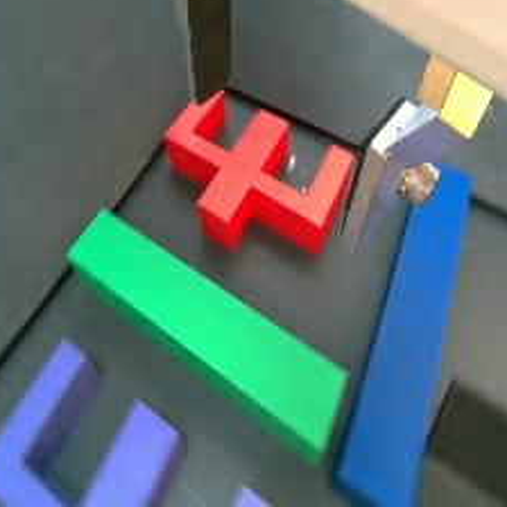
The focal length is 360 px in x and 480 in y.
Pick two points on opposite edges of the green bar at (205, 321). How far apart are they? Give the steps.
Physical size ≈ 19.8 cm
Edge pixels: (87, 228), (332, 421)
Size in the image = √((332 − 87)² + (421 − 228)²) = 312 px
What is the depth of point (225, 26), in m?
0.136
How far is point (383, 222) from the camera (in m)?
0.303
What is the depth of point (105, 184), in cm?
30.8
